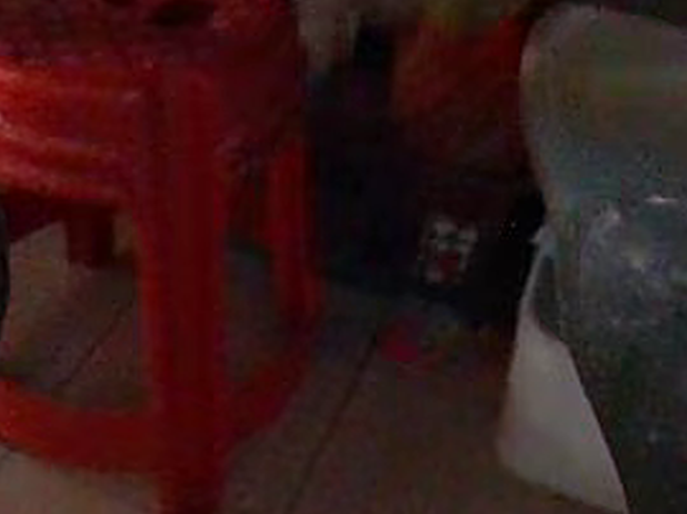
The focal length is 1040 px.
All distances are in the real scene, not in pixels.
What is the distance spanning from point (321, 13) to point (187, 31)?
0.353 metres

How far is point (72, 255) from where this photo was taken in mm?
1211

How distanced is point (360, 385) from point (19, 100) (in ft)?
1.714

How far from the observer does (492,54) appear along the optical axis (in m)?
1.064

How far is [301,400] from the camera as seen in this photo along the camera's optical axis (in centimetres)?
110.3

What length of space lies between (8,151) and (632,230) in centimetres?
72.7

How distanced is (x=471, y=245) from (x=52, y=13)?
547 millimetres

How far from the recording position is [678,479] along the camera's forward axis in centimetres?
8.0

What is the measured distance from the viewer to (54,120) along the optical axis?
743 mm

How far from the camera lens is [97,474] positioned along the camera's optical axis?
3.328ft

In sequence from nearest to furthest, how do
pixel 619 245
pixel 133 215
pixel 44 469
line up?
pixel 619 245
pixel 133 215
pixel 44 469

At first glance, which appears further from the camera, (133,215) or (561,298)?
(133,215)

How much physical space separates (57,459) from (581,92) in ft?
2.041

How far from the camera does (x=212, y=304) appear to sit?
845 millimetres

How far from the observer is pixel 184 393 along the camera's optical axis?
88.2cm

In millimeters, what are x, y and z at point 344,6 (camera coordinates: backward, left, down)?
(-1124, -1, -274)

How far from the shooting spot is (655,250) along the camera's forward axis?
0.292 feet

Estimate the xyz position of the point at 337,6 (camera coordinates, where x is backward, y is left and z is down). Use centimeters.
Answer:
(-112.2, 0.8, -27.4)

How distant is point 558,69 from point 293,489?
0.505 meters

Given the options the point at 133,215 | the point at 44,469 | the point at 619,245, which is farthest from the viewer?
the point at 44,469

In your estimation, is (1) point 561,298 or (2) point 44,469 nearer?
(1) point 561,298

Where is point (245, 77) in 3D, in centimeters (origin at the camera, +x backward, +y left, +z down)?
(-78.8, 7.6, -13.8)
